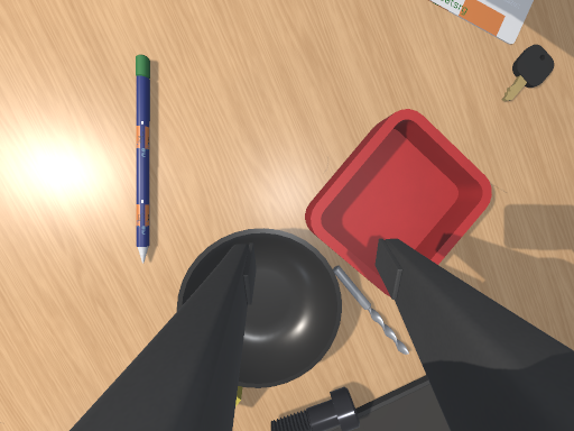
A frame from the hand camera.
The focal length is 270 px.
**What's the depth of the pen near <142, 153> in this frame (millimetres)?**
I'd estimate 172 millimeters.

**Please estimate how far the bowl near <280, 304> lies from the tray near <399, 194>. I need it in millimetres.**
~116 millimeters

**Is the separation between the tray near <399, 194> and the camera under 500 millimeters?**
yes

